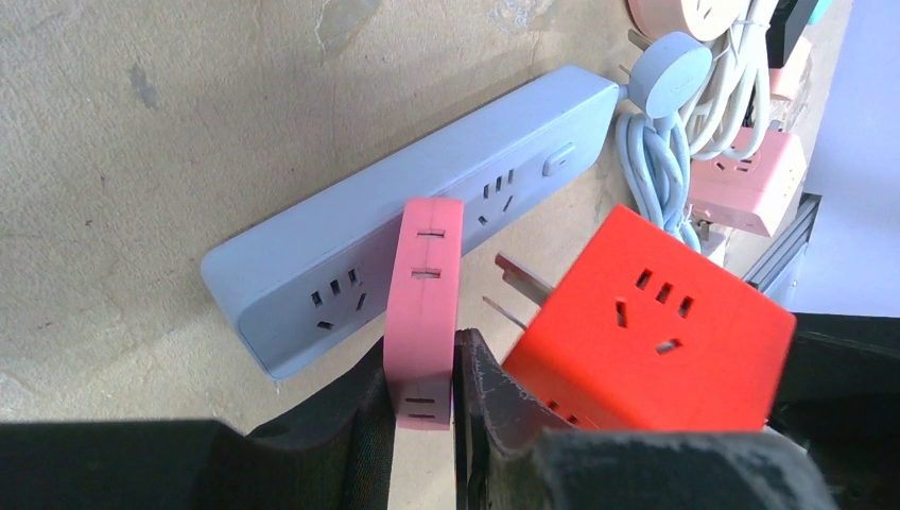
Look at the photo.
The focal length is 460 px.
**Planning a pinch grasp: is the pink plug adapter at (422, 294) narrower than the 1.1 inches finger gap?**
Yes

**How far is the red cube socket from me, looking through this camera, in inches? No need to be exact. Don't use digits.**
Four inches

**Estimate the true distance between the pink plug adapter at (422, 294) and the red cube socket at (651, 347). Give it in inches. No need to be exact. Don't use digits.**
Two inches

